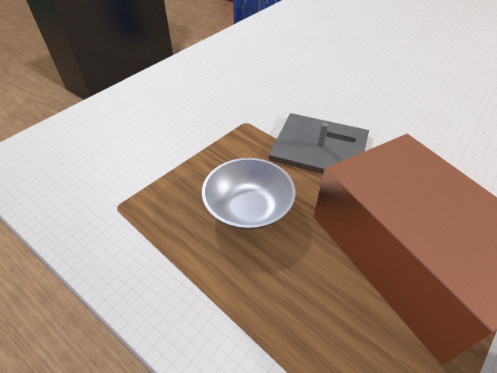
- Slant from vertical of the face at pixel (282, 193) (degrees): 39
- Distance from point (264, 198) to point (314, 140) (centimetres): 11.7
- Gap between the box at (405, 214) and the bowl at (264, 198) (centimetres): 2.2
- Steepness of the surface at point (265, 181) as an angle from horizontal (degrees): 46
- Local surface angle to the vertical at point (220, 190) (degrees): 45
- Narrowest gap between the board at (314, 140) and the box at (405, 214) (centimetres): 1.6
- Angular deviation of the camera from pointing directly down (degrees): 43
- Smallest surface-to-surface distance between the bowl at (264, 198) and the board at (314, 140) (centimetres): 3.7
